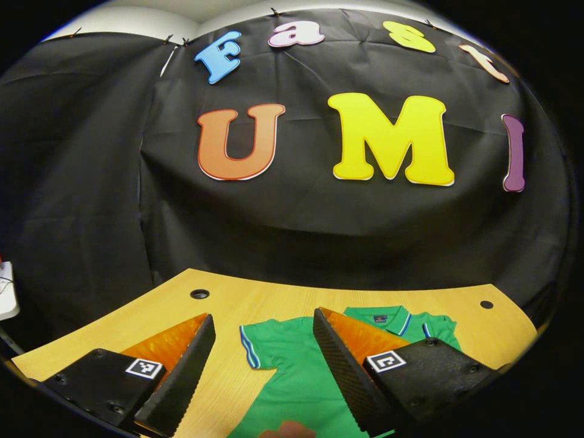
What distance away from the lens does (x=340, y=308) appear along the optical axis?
1.370 feet

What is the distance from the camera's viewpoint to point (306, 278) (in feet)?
1.832

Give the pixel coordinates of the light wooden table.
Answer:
(258,298)

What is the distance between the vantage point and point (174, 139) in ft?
1.745

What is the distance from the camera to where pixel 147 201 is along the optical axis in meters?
0.593

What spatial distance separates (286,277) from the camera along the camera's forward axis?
1.862 feet

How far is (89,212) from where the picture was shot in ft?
1.284

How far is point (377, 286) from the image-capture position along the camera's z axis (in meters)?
0.530

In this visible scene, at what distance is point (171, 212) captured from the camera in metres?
0.603
